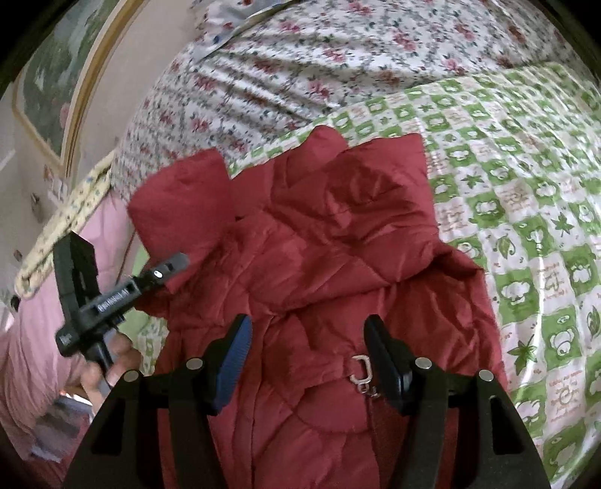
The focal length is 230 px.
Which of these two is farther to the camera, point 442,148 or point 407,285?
point 442,148

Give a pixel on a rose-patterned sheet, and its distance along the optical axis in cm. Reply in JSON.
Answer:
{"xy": [337, 67], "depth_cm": 32.2}

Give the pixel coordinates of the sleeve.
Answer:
(181, 202)

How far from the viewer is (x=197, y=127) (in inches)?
17.15

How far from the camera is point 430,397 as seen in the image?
0.174 ft

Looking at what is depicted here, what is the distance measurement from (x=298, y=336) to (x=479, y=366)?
156 millimetres

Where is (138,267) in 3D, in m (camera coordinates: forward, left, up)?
(0.705, 0.626, -0.039)

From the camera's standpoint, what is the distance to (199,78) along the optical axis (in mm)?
346

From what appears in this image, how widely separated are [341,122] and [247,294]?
36.1cm

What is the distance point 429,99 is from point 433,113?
1.58 inches

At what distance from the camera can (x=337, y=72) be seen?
0.331 m

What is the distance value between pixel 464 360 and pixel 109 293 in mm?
260

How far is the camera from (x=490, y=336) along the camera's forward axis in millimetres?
103

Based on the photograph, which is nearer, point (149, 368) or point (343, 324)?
point (343, 324)

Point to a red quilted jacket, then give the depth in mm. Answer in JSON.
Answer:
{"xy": [319, 243], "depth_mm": 247}

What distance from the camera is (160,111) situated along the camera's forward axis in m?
0.404

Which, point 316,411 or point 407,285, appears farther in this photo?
point 407,285

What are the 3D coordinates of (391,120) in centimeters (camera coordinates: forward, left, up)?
(32.8, -14.9, 23.6)

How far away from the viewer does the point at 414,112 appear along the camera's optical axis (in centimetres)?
30.3

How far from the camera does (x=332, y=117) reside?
403 millimetres

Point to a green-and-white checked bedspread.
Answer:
(526, 210)
